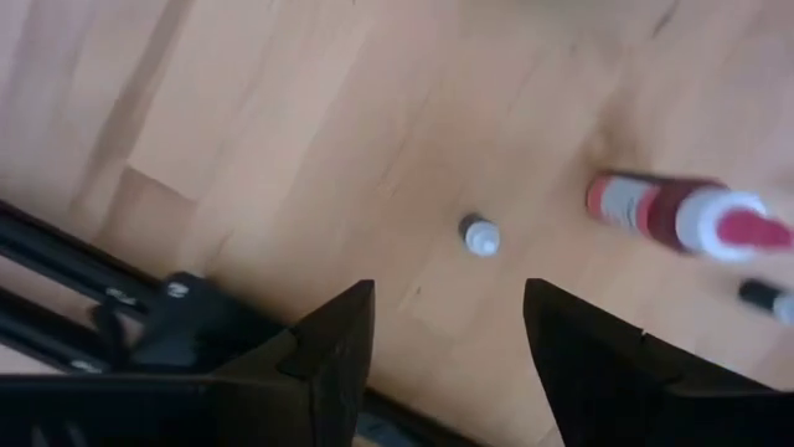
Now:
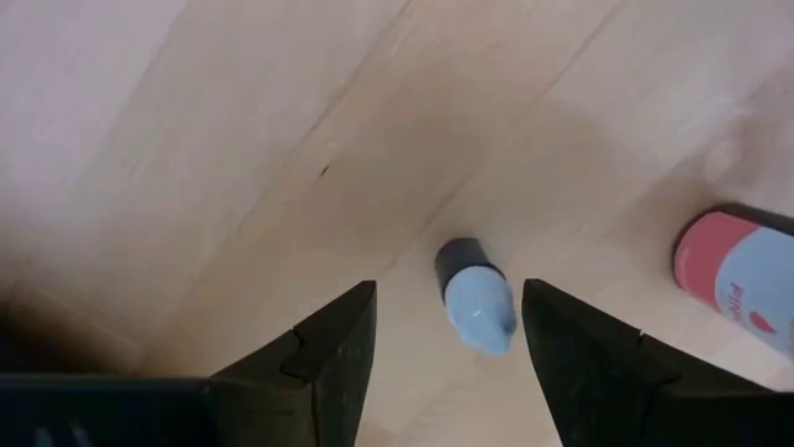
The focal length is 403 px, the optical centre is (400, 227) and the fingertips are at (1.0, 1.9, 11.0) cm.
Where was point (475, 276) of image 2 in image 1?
[480, 227]
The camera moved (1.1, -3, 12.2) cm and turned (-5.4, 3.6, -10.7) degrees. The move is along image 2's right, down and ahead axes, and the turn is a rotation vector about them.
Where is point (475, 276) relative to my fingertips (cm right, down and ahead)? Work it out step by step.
Match in image 1: (480, 227)
Lens distortion: small
With the camera's turn undone = (480, 227) rotated by (5.4, -3.6, 10.7) degrees = (456, 202)
Shift in y = 202 - 276 = -74 px
Pixels from centre = 202 - 227 = -25 px
Depth = (focal length · move down - pixels from centre · move ahead) / shift = (403 · (-3) - (-25) · 12.2) / (-74) = (-1209 - (-305)) / (-74) = -904 / (-74) = 12.2 cm
Right of the camera = (x - centre x) · depth / focal length = (475 - 400) · 12.2 / 403 = 2.3 cm
Down from the camera = (y - centre y) · depth / focal length = (276 - 227) · 12.2 / 403 = 1.5 cm
From the fingertips = (right, down, depth) - fingertips = (2.3, 1.5, 12.2) - (1.0, 1.9, 11.0) = (1.3, -0.4, 1.2) cm
If I closed now, would that point be between the fingertips? maybe
